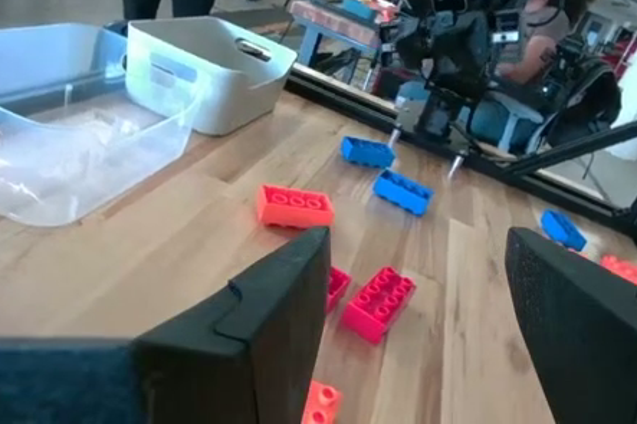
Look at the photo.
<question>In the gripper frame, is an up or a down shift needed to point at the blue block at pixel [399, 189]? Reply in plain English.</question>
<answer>It's down in the gripper's frame.</answer>
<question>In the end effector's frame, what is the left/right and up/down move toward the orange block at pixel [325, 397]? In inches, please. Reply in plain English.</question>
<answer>Go 1.7 inches left and 5.8 inches down.</answer>
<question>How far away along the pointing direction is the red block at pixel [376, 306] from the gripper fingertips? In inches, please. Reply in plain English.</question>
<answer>I'd say 7.4 inches.</answer>
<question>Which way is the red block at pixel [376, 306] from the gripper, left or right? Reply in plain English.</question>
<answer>Left!</answer>
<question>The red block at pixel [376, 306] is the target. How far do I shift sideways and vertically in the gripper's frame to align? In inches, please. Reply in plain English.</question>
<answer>The gripper should go 0.7 inches left and 6.1 inches down.</answer>
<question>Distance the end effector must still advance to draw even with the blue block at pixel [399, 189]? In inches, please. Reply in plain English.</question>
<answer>Around 15.6 inches to go.</answer>
